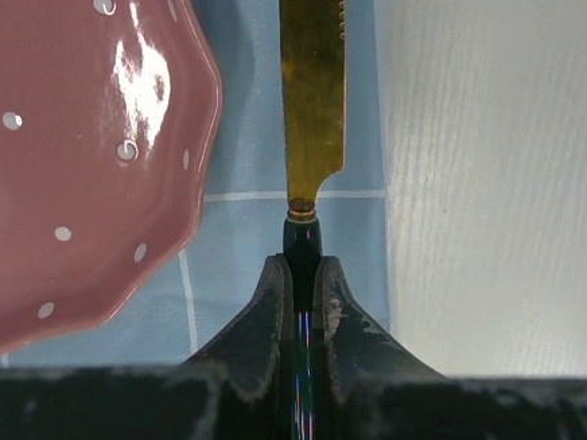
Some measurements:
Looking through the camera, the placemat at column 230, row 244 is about 20.7 cm away.
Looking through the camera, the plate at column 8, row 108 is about 17.9 cm away.
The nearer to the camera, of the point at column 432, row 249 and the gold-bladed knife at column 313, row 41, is the gold-bladed knife at column 313, row 41.
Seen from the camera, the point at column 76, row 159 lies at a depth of 18.6 cm.
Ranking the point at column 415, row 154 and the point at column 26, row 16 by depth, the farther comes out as the point at column 415, row 154.
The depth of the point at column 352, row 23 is 17.1 cm.
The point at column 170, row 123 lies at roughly 17.7 cm from the camera.
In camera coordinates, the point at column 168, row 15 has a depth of 16.0 cm.
